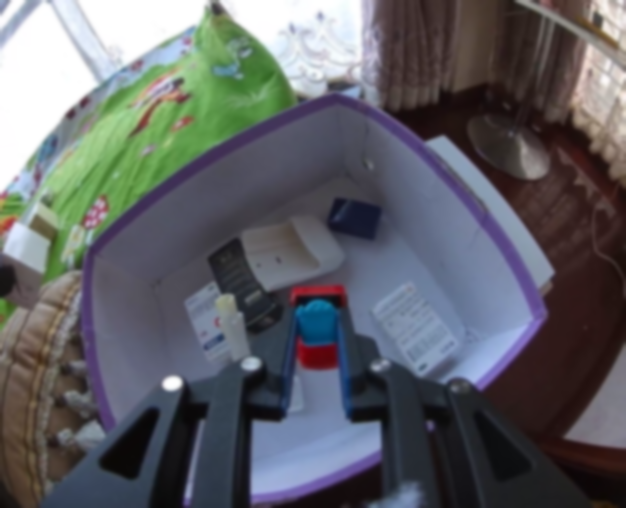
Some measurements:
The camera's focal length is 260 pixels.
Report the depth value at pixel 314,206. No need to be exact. 12 in
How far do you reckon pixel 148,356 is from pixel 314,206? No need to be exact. 10 in
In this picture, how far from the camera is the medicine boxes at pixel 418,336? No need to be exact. 7 in
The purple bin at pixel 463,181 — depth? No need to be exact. 6 in
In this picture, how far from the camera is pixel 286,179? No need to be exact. 11 in
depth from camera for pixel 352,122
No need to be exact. 9 in
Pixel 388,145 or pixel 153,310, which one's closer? pixel 388,145
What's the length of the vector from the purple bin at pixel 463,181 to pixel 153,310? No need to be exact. 13 in
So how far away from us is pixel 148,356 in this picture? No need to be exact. 9 in
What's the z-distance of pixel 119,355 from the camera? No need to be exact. 7 in
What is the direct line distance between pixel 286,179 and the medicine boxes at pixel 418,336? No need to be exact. 8 in
